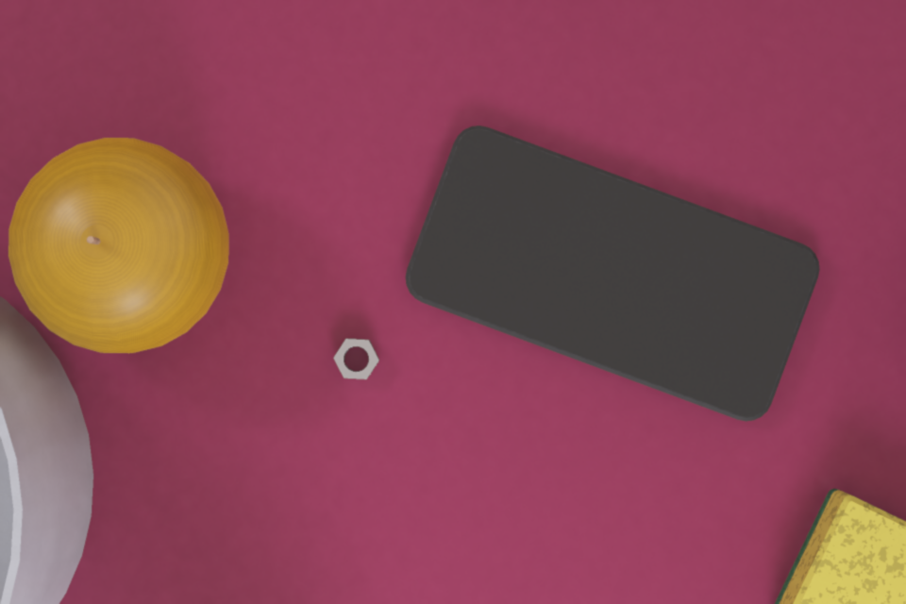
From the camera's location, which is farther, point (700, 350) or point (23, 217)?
point (700, 350)

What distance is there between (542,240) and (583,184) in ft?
0.093

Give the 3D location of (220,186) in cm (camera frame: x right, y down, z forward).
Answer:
(-9.7, -4.8, 64.4)

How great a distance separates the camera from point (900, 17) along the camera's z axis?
2.111 feet

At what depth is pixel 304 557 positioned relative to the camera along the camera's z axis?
2.108 feet

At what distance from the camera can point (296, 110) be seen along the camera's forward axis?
25.36 inches

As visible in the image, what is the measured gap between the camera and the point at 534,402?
0.643 meters

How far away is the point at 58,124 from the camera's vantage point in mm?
645

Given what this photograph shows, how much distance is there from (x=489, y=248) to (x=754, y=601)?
7.20 inches

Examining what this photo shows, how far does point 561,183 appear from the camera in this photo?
0.635m

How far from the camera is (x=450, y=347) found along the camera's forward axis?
64.3cm

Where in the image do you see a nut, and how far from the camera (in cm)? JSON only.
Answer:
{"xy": [348, 371], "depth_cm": 63.5}

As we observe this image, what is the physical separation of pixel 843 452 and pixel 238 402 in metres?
0.252

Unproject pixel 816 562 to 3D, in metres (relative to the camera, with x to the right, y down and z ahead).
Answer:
(0.144, 0.103, 0.614)

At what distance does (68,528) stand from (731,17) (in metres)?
0.339

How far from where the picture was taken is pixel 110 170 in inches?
22.59

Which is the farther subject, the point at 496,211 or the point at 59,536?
the point at 496,211
